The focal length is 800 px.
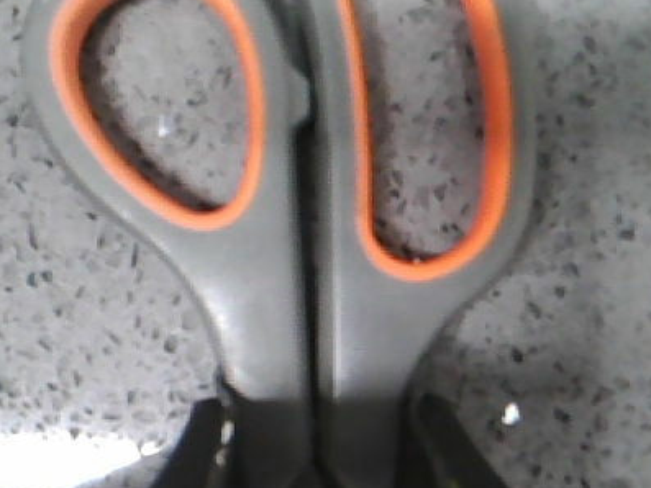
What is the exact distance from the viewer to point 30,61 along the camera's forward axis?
11.4cm

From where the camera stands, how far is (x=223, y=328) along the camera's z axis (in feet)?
0.356

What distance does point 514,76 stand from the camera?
11.9cm

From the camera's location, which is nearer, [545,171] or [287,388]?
[287,388]

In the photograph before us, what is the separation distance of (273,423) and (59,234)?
0.153 ft

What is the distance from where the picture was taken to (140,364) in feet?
0.411

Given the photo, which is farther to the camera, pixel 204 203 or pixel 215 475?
pixel 204 203

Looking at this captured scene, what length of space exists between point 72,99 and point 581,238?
0.264 ft

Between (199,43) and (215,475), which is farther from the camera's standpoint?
(199,43)

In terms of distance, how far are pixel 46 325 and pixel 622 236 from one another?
0.302 ft

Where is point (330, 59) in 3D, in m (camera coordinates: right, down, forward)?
(0.001, -0.026, 0.113)

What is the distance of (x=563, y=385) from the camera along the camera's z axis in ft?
0.418

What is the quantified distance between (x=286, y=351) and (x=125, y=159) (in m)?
0.041

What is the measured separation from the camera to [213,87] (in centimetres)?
12.6

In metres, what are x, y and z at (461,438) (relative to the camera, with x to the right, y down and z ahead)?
(0.017, 0.024, 0.102)

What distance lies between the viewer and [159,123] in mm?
125

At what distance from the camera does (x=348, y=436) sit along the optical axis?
109 millimetres

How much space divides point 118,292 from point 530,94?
70 millimetres

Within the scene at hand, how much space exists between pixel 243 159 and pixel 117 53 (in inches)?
1.01

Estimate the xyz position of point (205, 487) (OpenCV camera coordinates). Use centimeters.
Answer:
(-1.4, 2.8, 9.2)

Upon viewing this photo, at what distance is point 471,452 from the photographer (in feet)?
0.320
